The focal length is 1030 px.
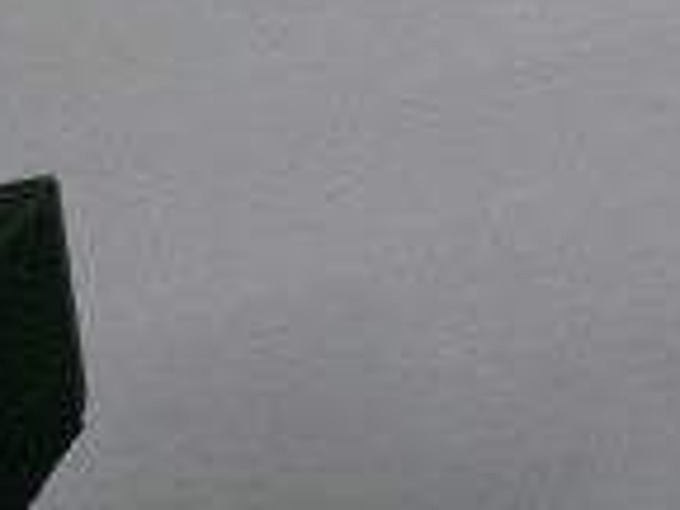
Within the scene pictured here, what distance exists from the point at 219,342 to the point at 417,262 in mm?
35

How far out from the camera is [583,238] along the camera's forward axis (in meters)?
0.177

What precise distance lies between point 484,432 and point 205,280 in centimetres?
5.2

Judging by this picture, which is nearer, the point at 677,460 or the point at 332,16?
the point at 677,460

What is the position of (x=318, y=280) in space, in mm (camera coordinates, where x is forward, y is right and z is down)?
(173, -3, 4)

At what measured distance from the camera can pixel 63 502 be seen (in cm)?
15.4

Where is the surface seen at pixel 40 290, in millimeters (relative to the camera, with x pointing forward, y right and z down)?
(89, -24, 3)

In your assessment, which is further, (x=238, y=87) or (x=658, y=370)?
(x=238, y=87)

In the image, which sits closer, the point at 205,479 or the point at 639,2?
the point at 205,479

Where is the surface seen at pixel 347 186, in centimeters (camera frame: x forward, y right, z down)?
(18.4, 0.2, -1.2)

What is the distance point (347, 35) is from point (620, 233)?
2.70 inches

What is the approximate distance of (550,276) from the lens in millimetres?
173

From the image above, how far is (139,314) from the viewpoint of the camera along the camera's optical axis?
6.72 inches

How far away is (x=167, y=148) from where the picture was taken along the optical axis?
18.9cm

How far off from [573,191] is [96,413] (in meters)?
0.088

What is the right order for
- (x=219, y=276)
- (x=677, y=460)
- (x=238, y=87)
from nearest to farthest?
(x=677, y=460)
(x=219, y=276)
(x=238, y=87)

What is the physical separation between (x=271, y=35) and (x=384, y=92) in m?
0.027

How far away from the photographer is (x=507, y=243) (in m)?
0.177

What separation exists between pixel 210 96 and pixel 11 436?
119 mm

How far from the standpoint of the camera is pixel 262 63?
201 mm

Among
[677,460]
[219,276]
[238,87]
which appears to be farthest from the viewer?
[238,87]

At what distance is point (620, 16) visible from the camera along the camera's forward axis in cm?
20.8

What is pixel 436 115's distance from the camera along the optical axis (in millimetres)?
193
